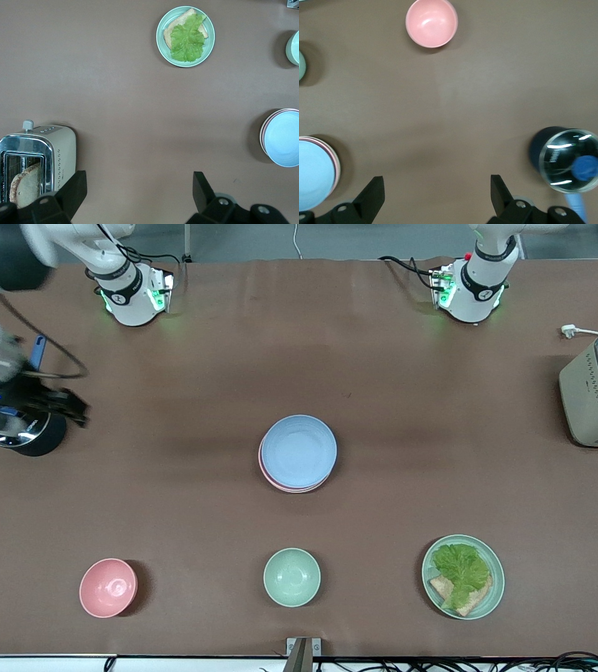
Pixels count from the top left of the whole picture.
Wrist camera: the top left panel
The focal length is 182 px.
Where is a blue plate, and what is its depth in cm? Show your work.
Location: (285, 139)
Opposite edges: (281, 113), (281, 165)
Apparent span = 165 − 113 = 52 px
Actual span ≈ 19.2 cm
Depth = focal length × actual span / apparent span = 182 × 19.2 / 52 = 67.2 cm
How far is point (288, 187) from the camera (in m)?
0.70
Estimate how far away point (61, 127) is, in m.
0.59
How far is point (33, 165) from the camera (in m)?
0.49
